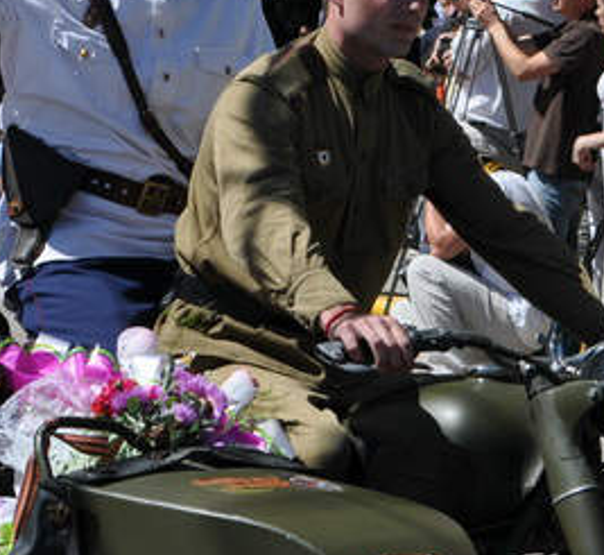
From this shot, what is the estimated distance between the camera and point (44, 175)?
5.66 metres

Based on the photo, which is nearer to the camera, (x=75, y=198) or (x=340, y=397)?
(x=340, y=397)

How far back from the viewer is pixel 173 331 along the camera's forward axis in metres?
4.98

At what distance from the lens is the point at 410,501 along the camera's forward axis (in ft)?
14.2

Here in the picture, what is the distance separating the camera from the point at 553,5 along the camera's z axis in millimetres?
12848

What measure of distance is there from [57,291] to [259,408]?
3.29 ft

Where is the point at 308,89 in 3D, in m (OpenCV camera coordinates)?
(0.01, -0.36, 4.96)

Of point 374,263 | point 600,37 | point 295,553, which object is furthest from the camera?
point 600,37

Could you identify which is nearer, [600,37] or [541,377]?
[541,377]

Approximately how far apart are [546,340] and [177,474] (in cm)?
576

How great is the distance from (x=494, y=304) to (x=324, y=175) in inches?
157

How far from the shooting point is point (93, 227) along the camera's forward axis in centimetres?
563

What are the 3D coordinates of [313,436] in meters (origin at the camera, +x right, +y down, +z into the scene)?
(0.02, 0.28, 4.57)

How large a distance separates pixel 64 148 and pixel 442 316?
3361mm

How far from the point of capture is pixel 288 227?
15.3ft

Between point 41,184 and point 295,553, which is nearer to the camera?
point 295,553

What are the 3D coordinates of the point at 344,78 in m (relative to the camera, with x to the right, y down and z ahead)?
(0.08, -0.38, 5.01)

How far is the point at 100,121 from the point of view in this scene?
5.72m

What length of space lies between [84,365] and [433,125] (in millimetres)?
980

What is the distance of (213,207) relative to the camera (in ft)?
16.1

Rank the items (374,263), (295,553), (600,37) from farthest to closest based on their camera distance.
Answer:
(600,37) > (374,263) > (295,553)

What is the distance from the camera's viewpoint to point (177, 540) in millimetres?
4082

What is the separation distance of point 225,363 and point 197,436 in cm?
41
